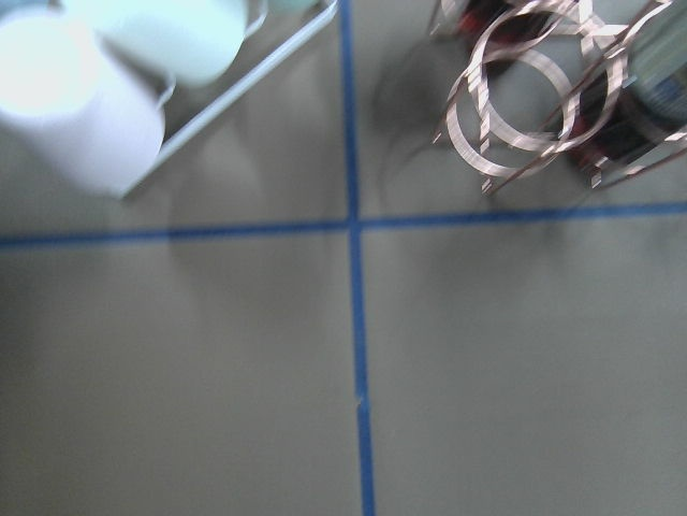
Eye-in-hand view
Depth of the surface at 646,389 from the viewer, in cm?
39.3 centimeters
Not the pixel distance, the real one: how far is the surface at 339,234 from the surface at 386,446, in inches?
6.6 inches
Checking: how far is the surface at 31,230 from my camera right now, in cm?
39.0 centimeters
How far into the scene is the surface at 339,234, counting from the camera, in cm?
39.7 centimeters
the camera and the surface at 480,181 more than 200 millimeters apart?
yes
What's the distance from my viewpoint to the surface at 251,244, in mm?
394 millimeters
